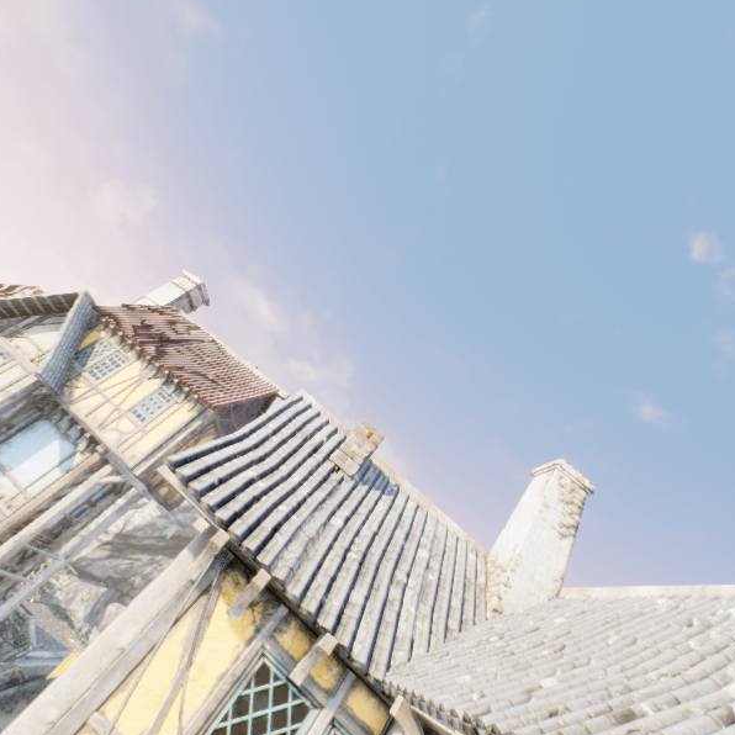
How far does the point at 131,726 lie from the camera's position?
13.0 feet

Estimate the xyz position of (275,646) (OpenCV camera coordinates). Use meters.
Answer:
(-1.06, 3.23, 4.57)

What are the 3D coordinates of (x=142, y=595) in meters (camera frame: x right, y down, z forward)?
(-2.57, 2.61, 4.51)

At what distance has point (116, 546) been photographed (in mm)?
39756

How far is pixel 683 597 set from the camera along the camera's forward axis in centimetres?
487

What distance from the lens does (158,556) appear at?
41280 millimetres

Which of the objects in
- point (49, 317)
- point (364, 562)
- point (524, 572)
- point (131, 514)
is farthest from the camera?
point (131, 514)

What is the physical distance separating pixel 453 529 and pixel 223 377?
36.5 feet

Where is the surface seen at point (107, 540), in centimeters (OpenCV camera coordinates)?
(-2565, 1720, 3900)

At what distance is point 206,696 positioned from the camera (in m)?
4.23

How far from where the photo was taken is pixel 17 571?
1290 cm

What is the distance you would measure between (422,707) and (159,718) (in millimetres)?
2723

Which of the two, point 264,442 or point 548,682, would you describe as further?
point 264,442

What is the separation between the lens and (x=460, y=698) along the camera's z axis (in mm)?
3234

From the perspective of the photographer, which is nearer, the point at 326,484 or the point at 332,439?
the point at 326,484

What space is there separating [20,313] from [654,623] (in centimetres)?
1978

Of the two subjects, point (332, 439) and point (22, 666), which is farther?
point (22, 666)

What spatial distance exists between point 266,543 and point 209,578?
0.77 meters

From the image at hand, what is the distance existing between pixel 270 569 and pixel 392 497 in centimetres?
337

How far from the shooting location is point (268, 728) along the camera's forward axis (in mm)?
4250

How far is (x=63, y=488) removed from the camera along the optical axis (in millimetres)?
12134

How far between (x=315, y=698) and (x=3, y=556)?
1149 centimetres

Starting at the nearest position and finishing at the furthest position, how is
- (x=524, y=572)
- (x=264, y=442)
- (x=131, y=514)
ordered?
1. (x=264, y=442)
2. (x=524, y=572)
3. (x=131, y=514)
